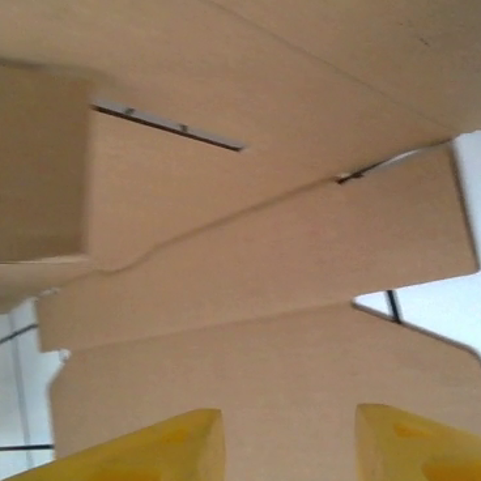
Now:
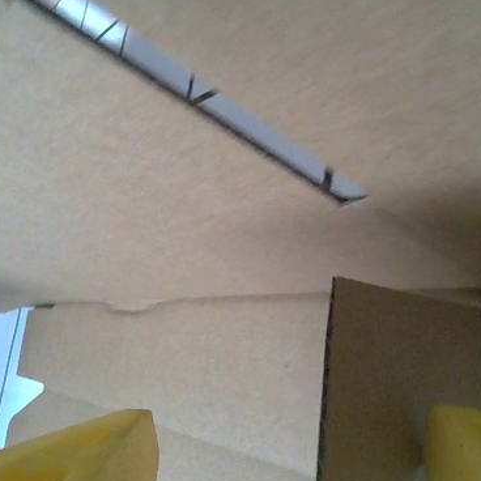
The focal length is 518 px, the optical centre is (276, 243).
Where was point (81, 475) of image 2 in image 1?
on the gripper
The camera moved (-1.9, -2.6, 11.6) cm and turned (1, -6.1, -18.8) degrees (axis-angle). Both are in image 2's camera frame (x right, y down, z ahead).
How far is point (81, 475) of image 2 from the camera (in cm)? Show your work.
Match in image 1: it moves with the camera, so can't triangulate
Depth by eye: about 6.7 cm
